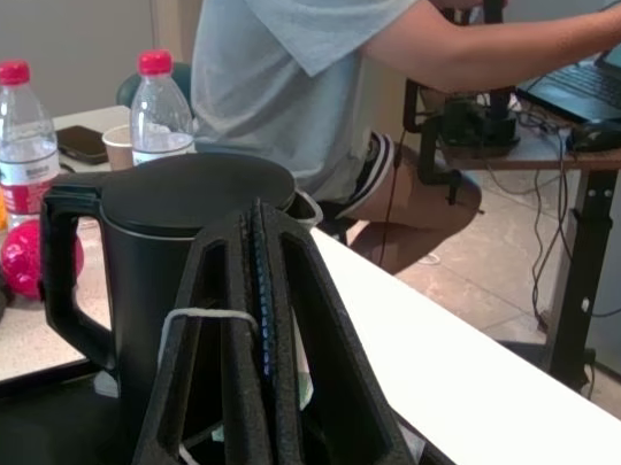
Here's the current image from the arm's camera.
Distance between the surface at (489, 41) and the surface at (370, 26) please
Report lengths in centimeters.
15.6 centimeters
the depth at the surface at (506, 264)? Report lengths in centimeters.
245.2 centimeters
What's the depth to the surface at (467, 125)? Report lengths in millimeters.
1272 millimeters
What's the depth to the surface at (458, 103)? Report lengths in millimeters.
1300 millimeters
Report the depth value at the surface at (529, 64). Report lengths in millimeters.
1048 millimeters
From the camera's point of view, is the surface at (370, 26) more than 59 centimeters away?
yes
